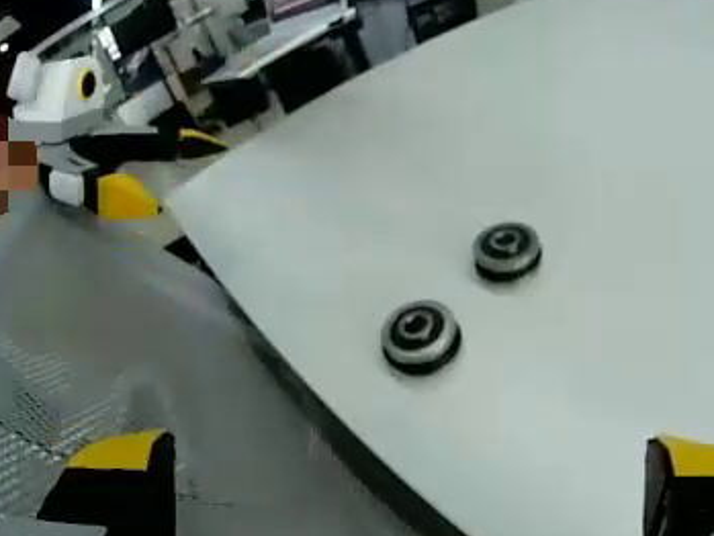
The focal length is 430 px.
What's the distance from my viewpoint to pixel (148,101)?
A: 184 cm
B: 328 cm
C: 584 cm
Answer:
B
I'm checking: pixel (412,140) further than 60 cm from the camera?
A: Yes
B: No
Answer:
B
Which of pixel (467,93) and pixel (406,17) is the camera farther from?
A: pixel (406,17)
B: pixel (467,93)
Answer:
A
Along the viewing direction, how far away is pixel (604,483)?
A: 69 cm
B: 7 cm
C: 32 cm
D: 15 cm
Answer:
D
